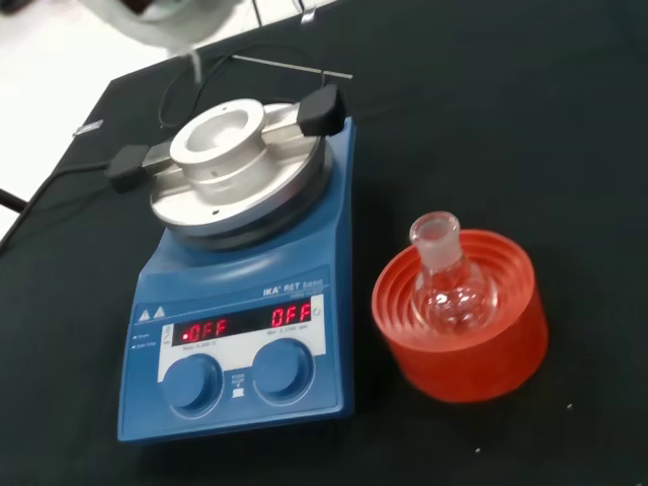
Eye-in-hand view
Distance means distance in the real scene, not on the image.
the spot at (217, 210) ↔ the spot at (585, 439) distance - 0.265 metres
closer to viewer the spot at (257, 256) vs the spot at (100, 351) - the spot at (257, 256)
camera depth of the spot at (585, 439) - 0.315 metres
the spot at (42, 272) ↔ the spot at (120, 165) distance - 0.224 metres
